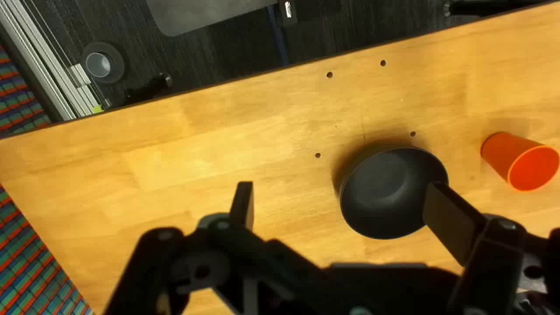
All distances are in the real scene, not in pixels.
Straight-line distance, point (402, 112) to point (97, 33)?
approx. 1.12 m

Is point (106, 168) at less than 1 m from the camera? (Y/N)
Y

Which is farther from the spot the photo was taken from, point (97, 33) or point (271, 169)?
point (97, 33)

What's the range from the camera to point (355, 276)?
approx. 0.09 m

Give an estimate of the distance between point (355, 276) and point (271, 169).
approx. 0.46 m

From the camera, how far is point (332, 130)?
approx. 0.52 m

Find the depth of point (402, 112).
approx. 0.51 m

